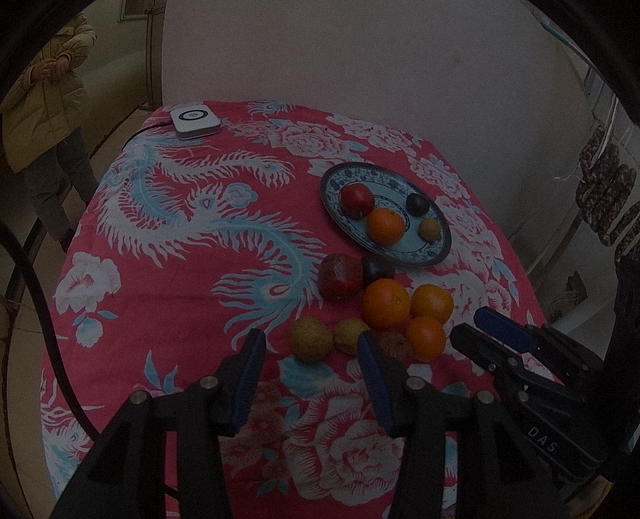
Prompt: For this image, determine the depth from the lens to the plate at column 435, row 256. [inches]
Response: 8.3

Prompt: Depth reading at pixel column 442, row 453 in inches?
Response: 1.7

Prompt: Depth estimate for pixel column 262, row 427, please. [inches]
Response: 4.6

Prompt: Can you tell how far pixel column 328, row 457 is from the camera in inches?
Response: 4.4

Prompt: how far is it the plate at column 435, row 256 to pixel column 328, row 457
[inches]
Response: 7.6

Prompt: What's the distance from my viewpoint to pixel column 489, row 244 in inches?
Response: 10.9

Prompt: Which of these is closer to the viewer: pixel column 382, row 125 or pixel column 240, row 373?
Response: pixel column 240, row 373

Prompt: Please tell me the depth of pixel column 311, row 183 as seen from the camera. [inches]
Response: 9.6

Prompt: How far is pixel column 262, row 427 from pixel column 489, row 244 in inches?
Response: 13.7

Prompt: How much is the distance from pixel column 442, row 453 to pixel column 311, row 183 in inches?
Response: 9.7

